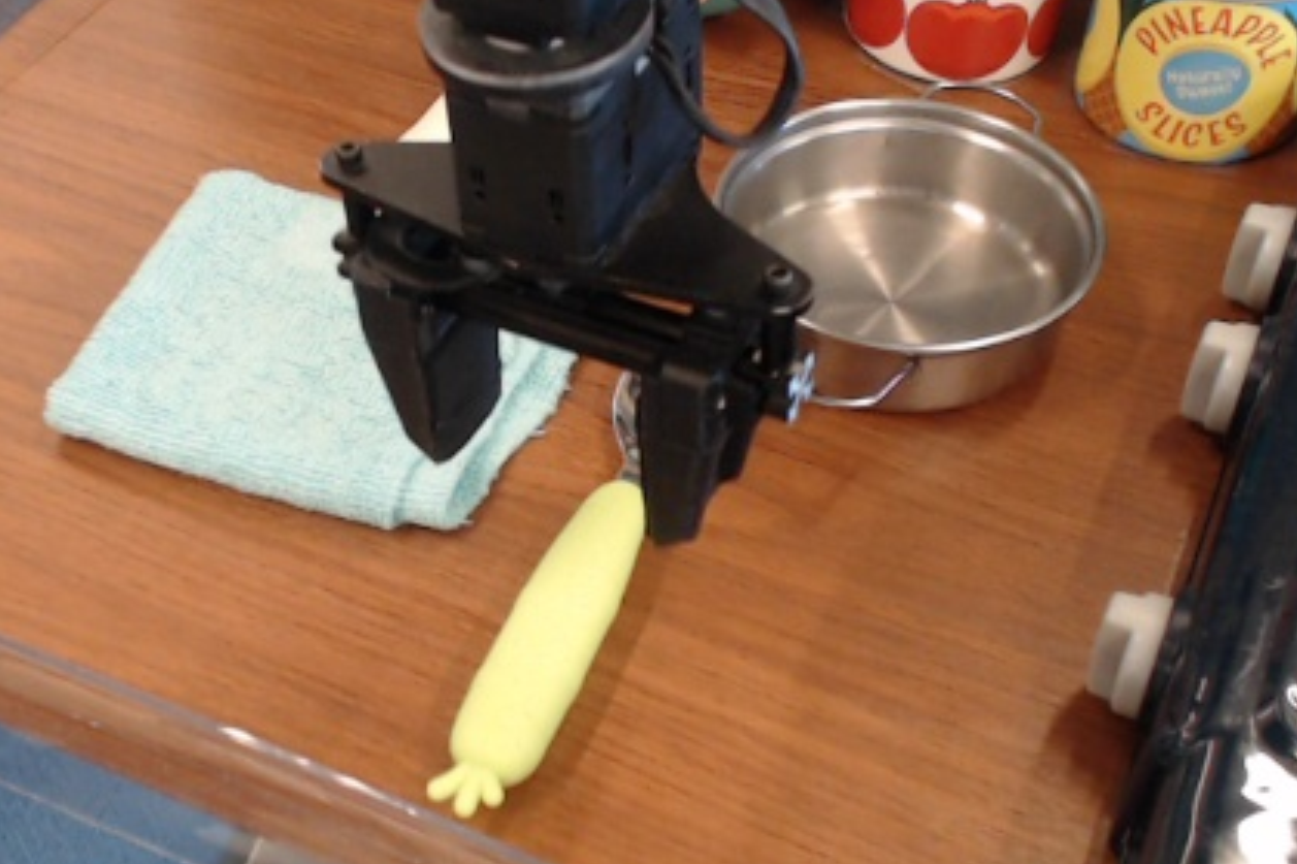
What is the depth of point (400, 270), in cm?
36.4
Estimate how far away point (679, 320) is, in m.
0.352
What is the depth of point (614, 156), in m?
0.327
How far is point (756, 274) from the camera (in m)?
0.333
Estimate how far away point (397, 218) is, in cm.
36.9
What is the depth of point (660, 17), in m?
0.326
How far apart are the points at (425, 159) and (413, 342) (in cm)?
3.6
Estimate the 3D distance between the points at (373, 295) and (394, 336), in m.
0.010
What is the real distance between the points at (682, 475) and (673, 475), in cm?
0.2
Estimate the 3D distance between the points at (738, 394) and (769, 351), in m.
0.011
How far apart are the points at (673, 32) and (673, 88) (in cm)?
1.1
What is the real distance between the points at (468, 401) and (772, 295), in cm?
9.2
